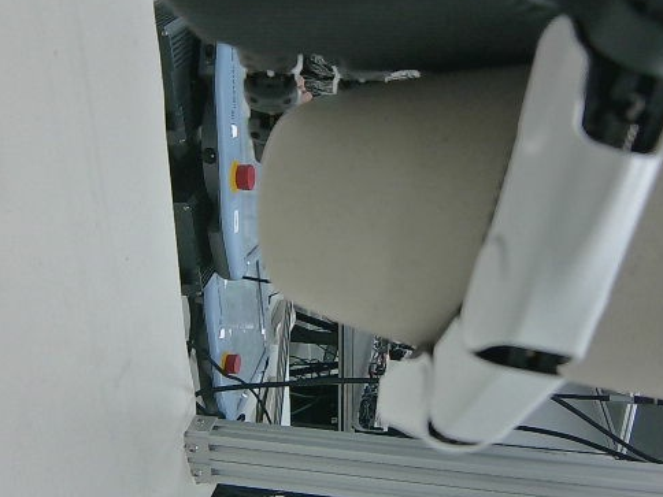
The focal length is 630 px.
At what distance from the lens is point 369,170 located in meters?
0.11

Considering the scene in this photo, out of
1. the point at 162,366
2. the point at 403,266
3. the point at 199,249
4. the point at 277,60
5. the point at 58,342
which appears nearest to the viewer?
the point at 403,266

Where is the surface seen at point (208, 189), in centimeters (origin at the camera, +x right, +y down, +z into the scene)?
(-13.3, -6.4, 69.9)

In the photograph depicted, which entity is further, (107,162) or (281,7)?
(107,162)

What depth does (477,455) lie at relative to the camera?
61.7cm

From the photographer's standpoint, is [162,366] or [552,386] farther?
[162,366]

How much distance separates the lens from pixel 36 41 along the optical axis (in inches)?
15.24

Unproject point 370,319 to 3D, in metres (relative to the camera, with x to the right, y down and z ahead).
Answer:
(0.007, 0.013, 0.118)

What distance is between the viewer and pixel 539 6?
77mm

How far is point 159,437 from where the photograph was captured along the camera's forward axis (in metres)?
0.61

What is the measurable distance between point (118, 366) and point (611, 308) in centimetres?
48.3

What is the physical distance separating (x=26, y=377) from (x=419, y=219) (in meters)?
0.37

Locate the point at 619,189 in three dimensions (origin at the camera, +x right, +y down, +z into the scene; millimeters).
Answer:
(35, -7, 75)

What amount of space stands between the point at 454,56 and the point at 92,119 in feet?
1.32

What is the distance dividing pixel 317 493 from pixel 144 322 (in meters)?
0.25

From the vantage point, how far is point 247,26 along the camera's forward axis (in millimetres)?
93

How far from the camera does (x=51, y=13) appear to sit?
39.9 cm

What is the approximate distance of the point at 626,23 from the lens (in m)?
0.07

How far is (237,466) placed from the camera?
66.4 centimetres

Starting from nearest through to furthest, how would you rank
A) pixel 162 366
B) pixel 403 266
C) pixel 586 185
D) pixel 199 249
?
pixel 586 185
pixel 403 266
pixel 162 366
pixel 199 249

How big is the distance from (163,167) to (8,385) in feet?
0.78

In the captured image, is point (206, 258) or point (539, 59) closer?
point (539, 59)

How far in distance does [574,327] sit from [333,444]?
593 mm
